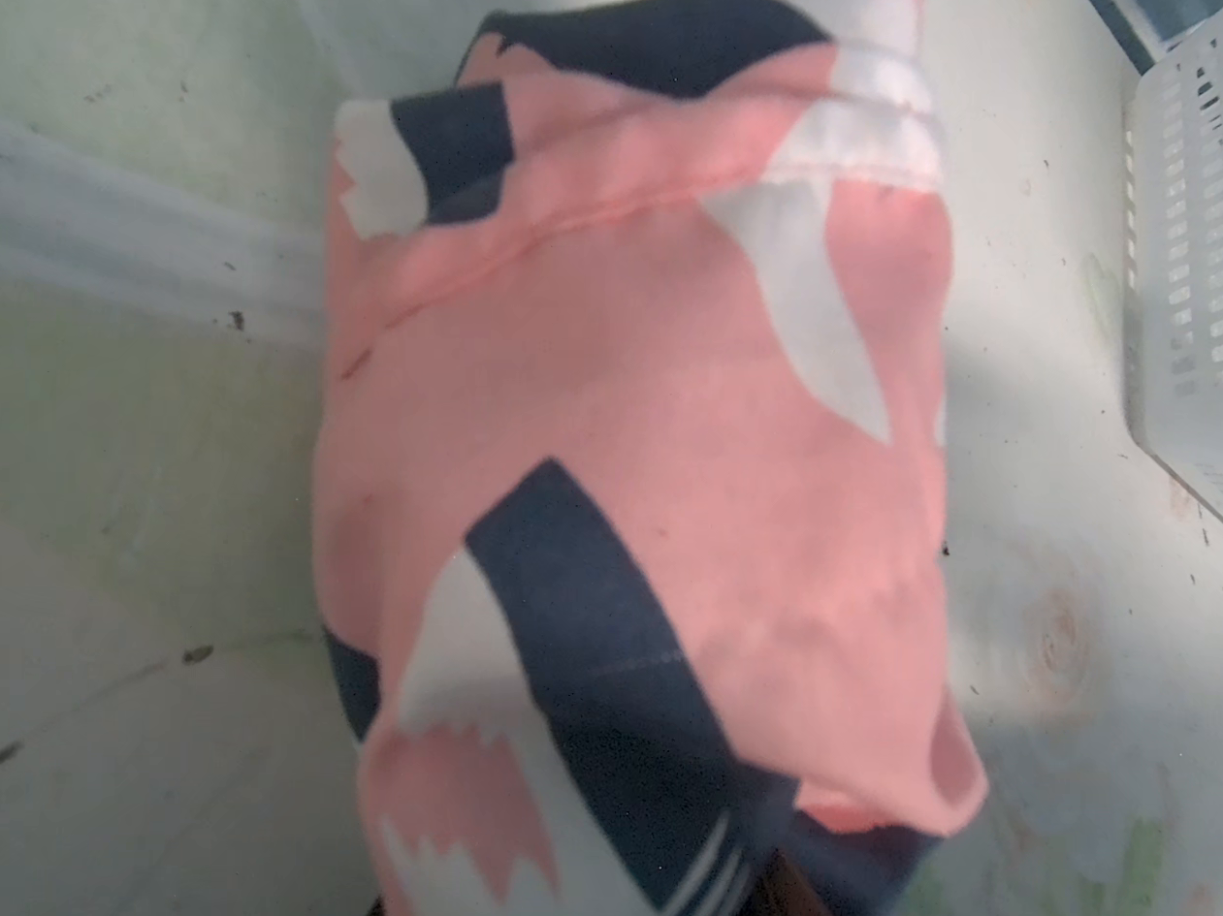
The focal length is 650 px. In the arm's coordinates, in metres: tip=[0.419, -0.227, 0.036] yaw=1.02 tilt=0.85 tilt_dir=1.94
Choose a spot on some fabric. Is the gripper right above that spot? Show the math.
Fabric: pixel (630, 474)
Going straight down, the gripper lands at: (522, 779)
Gap right in the picture ≈ -0.021 m (measured in the arm's xy plane; from this camera angle, the point appears right of the landing spot)
Gap up in the picture ≈ 0.042 m
Picture right, in the arm's axes = (cos(yaw), sin(yaw)) = (cos(1.02), sin(1.02)) = (0.523, 0.852)
Picture up, in the arm's axes = (-sin(yaw), cos(yaw)) = (-0.852, 0.523)
Move = gap right × picture right + gap up × picture up = -0.021 × (0.523, 0.852) + 0.042 × (-0.852, 0.523) = (-0.047, 0.004) m
New position = tip + move = (0.419, -0.227) + (-0.047, 0.004) = (0.372, -0.223) m
Distance to move = √((-0.047)² + 0.004²) = 0.047 m
Lined up (within 0.02 m)? 0.047 ≥ 0.02, so no
